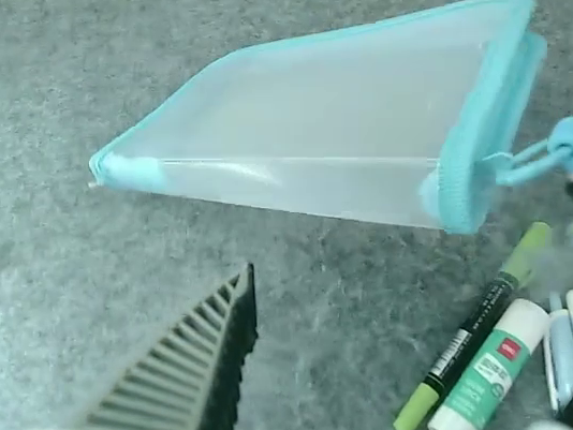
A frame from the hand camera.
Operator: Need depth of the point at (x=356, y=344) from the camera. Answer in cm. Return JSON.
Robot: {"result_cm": 22.5}
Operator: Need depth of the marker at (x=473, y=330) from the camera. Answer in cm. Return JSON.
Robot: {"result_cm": 21.7}
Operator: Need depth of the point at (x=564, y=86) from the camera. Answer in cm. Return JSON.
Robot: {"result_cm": 26.4}
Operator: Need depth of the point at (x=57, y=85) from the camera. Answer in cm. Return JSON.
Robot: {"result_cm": 28.9}
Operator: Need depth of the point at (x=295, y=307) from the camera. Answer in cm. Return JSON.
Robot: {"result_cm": 22.9}
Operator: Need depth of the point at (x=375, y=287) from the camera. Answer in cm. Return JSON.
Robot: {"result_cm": 23.2}
